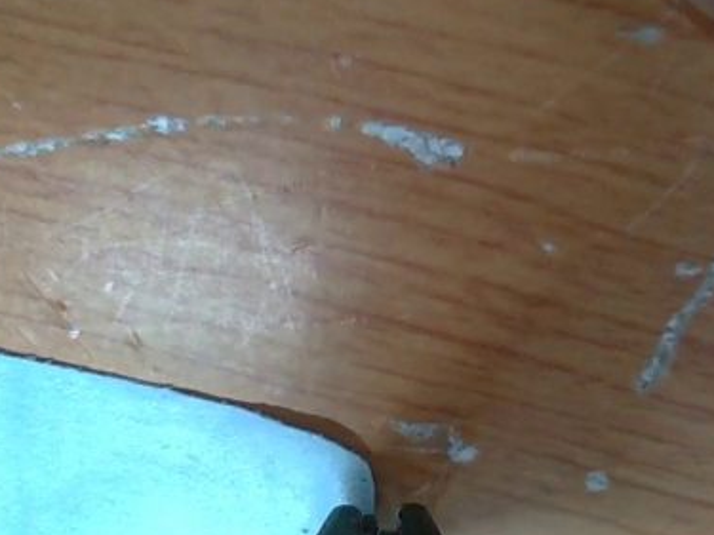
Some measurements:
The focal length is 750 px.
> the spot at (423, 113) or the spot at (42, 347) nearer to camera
the spot at (423, 113)
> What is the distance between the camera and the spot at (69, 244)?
9.0 cm
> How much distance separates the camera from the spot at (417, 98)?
7.4 cm
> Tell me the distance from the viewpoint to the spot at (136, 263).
8.9 cm
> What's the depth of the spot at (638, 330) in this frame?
8.0 cm
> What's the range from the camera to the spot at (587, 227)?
7.6 cm
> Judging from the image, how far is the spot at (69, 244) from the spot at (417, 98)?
4.6 cm
